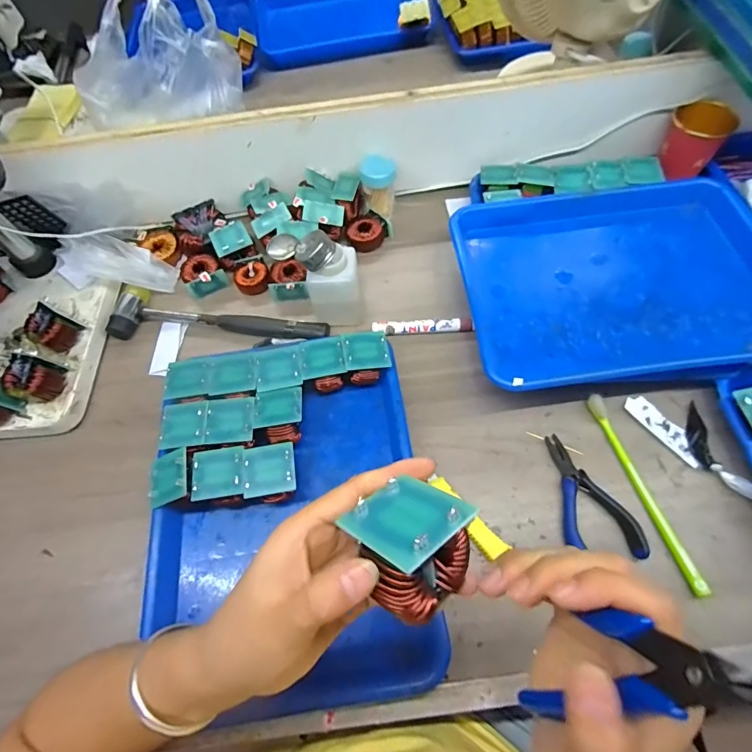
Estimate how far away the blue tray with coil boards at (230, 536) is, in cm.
39.0
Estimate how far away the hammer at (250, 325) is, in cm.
51.0
